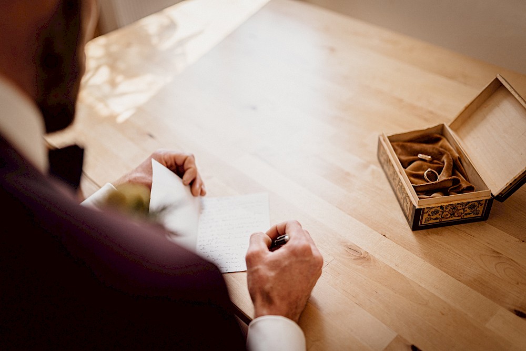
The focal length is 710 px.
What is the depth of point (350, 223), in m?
1.021
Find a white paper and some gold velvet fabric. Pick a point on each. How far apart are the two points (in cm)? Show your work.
White paper: at (209, 220), depth ≈ 103.7 cm
Gold velvet fabric: at (437, 163), depth ≈ 104.4 cm
Gap across the image ≈ 34.6 cm
Depth gap = 104.4 − 103.7 = 0.7 cm
Total distance = √(gap across the image² + depth gap²) = √(34.6² + 0.7²) = 34.6 cm
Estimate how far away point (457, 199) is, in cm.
96.8
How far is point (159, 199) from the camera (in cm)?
97.6
